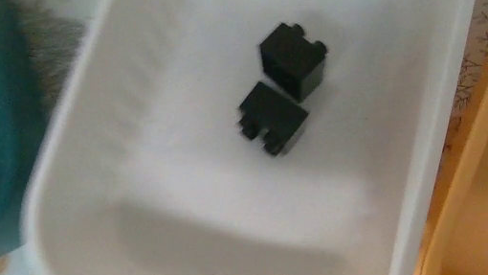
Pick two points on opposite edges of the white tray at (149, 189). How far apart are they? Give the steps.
Actual span ≈ 16.8 cm
Edges: (51, 126), (444, 133)
Span in the image = sqrt((444 - 51)^2 + (133 - 126)^2) = 393 px
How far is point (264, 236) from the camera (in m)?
0.21
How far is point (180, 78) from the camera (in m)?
0.24
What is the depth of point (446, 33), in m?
0.15
